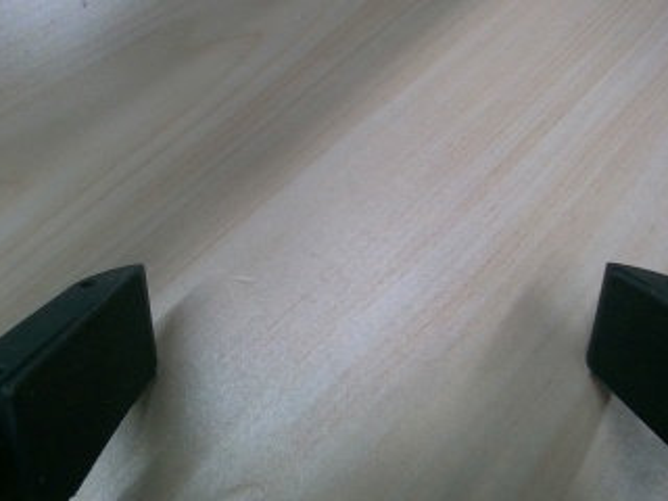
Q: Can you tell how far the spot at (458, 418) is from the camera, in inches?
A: 4.6 in.
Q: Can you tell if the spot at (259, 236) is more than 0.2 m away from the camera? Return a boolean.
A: False
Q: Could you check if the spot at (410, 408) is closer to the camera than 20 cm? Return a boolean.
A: True
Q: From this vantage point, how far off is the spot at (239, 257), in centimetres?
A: 13.5 cm.
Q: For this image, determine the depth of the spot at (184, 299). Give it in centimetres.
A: 12.9 cm.
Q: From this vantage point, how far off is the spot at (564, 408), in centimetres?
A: 11.8 cm.
